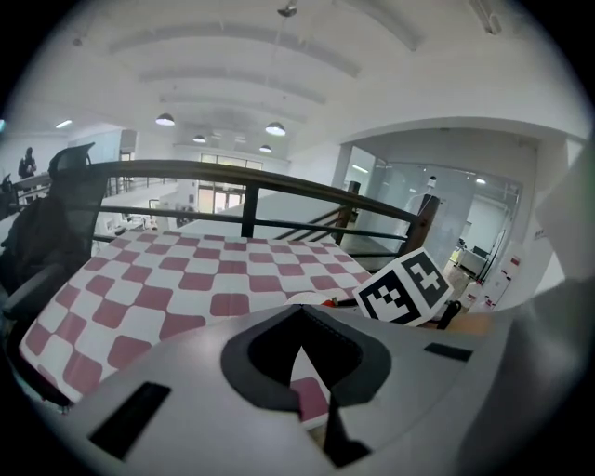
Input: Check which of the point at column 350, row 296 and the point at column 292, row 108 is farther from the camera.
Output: The point at column 292, row 108
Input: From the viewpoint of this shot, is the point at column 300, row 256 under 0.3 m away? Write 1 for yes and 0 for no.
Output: 0
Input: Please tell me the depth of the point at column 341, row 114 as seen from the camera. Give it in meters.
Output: 2.50 m
